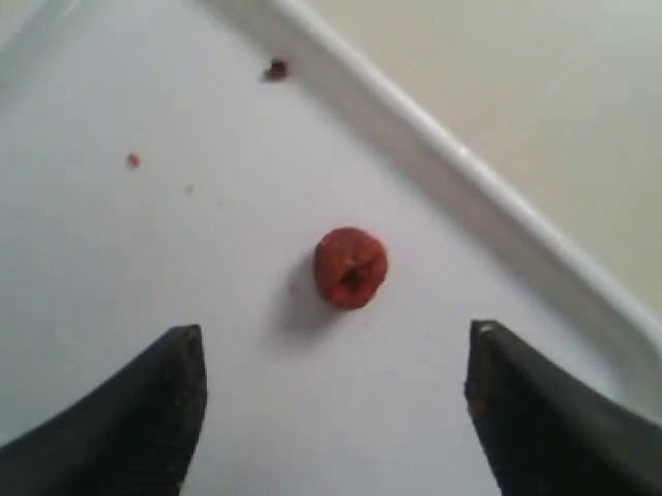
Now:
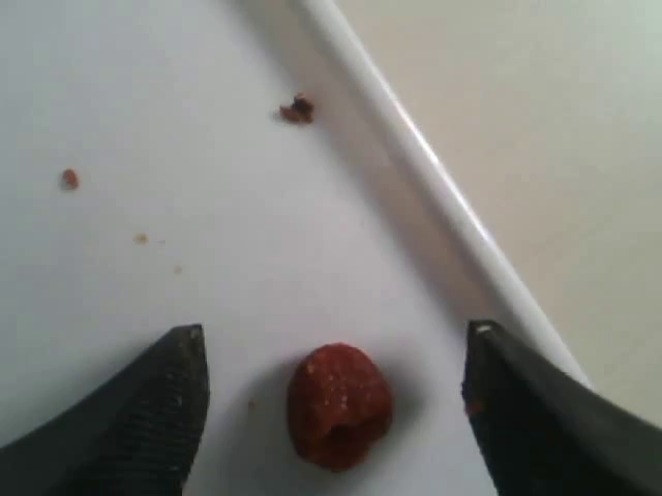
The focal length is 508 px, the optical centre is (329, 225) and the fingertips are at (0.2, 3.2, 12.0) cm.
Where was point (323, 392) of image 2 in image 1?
[335, 253]
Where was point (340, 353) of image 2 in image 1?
[344, 231]
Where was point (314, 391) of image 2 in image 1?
[329, 254]
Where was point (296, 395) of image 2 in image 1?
[318, 262]
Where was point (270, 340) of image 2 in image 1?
[295, 239]
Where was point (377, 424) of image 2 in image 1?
[375, 269]
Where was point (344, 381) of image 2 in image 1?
[348, 243]
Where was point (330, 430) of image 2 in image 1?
[343, 272]
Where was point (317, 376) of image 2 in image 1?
[329, 246]
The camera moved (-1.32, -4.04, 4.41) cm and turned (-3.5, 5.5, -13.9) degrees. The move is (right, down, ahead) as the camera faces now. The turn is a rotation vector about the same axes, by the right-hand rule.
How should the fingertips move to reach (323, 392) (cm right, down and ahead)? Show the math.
In image 1: (335, 253)
Lens distortion: small
With the camera's turn undone = (335, 253) rotated by (3.5, -5.5, 13.9) degrees = (283, 217)
Disparity in y = 217 − 392 = -175 px
Pixels from centre = 217 − 225 = -8 px
Depth = (focal length × move down − pixels from centre × move ahead) / disparity = (508 × (-4.04) − (-8) × 4.41) / (-175) = (-2052.32 − (-35.28)) / (-175) = -2017.04 / (-175) = 11.5 cm
Right of the camera = (x − centre x) × depth / focal length = (323 − 329) × 11.5 / 508 = -0.1 cm
Down from the camera = (y − centre y) × depth / focal length = (392 − 225) × 11.5 / 508 = 3.8 cm
From the fingertips = (right, down, depth) − fingertips = (-0.1, 3.8, 11.5) − (0.2, 3.2, 12.0) = (-0.3, 0.6, -0.5) cm
Would closing now pinch that exact spot? yes
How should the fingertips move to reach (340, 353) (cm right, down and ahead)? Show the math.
In image 1: (344, 231)
Lens distortion: small
With the camera's turn undone = (344, 231) rotated by (3.5, -5.5, 13.9) degrees = (298, 198)
Disparity in y = 198 − 353 = -155 px
Pixels from centre = 198 − 225 = -27 px
Depth = (focal length × move down − pixels from centre × move ahead) / disparity = (508 × (-4.04) − (-27) × 4.41) / (-155) = (-2052.32 − (-119.07)) / (-155) = -1933.25 / (-155) = 12.5 cm
Right of the camera = (x − centre x) × depth / focal length = (340 − 329) × 12.5 / 508 = 0.3 cm
Down from the camera = (y − centre y) × depth / focal length = (353 − 225) × 12.5 / 508 = 3.1 cm
From the fingertips = (right, down, depth) − fingertips = (0.3, 3.1, 12.5) − (0.2, 3.2, 12.0) = (0.1, -0.1, 0.5) cm
Would closing now pinch that exact spot? maybe
